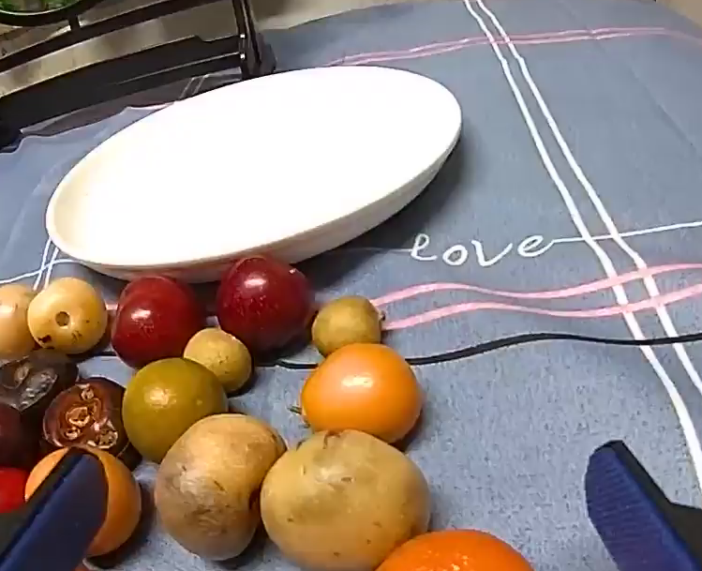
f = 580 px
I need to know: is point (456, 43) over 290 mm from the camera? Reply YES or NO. YES
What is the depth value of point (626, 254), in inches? 8.9 in
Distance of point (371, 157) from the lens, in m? 0.340 m
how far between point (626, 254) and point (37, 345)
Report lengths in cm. 27.9 cm
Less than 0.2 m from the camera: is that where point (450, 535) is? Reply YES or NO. YES
